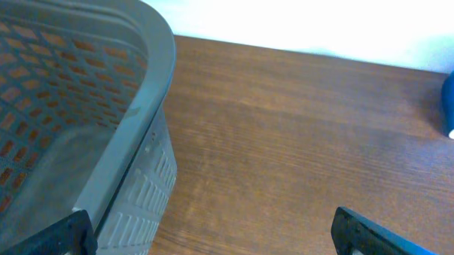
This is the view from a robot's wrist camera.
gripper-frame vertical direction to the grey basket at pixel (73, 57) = up
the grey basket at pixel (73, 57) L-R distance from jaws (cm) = 15.4 to the left
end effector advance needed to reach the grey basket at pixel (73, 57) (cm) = 20.6
